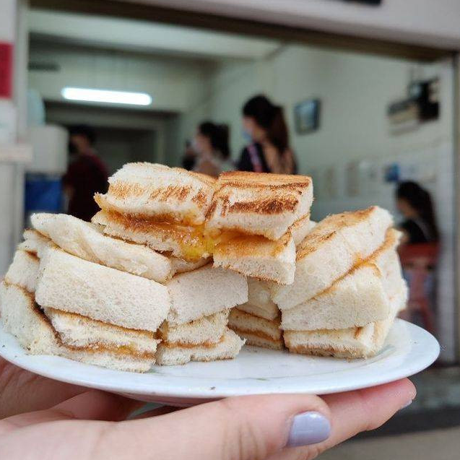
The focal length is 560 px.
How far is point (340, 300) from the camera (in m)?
0.260
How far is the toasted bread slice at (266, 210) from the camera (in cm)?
24.6
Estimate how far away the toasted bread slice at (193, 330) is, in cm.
25.5
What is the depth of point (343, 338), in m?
0.262
